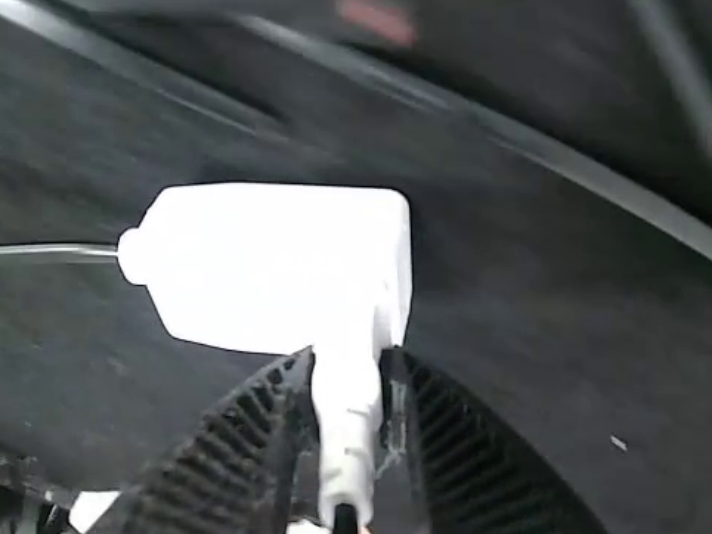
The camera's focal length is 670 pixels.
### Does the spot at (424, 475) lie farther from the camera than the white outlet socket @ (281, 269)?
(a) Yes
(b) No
(b)

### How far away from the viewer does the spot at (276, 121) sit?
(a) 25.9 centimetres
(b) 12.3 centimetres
(b)

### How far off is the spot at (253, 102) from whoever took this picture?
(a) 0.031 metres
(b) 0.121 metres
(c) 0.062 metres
(b)

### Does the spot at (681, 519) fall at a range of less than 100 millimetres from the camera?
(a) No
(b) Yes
(a)

